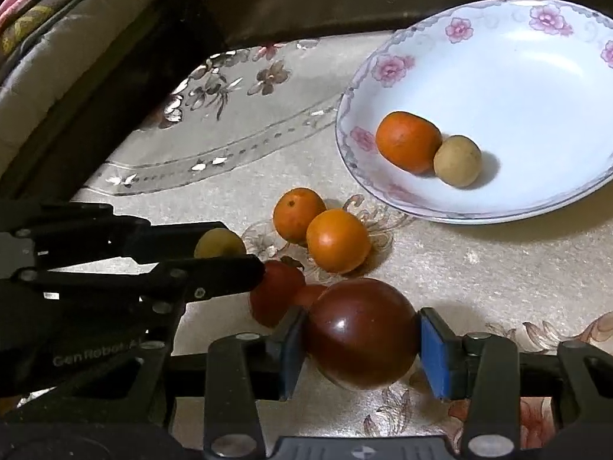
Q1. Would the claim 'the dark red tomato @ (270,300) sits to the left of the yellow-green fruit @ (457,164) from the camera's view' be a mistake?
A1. No

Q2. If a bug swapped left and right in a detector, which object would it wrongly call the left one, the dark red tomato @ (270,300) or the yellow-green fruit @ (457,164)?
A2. The yellow-green fruit

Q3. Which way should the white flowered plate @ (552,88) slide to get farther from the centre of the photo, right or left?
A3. Right

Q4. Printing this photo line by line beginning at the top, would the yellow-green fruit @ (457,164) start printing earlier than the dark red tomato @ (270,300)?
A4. Yes

